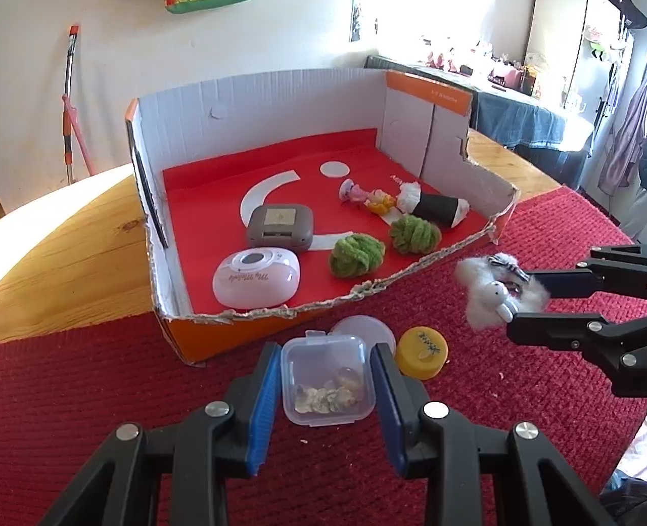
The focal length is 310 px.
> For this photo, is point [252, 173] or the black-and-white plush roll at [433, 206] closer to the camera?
The black-and-white plush roll at [433, 206].
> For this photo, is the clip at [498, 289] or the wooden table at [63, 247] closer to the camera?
The clip.
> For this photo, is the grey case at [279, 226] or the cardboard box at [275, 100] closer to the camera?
The grey case.
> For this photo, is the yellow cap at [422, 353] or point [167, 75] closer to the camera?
The yellow cap at [422, 353].
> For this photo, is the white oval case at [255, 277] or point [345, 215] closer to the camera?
The white oval case at [255, 277].
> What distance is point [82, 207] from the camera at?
Around 27.6 centimeters.
